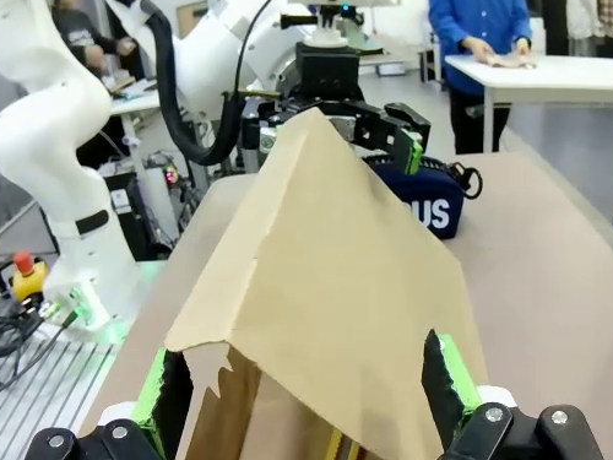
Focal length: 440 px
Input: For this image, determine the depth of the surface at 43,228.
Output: Maybe 2.793 m.
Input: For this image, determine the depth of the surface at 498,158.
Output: Maybe 0.772 m.
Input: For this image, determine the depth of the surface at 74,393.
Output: Maybe 0.570 m.
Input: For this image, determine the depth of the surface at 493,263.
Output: Maybe 0.505 m.
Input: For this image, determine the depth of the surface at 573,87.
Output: Maybe 1.275 m.
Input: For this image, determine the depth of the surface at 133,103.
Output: Maybe 2.048 m.
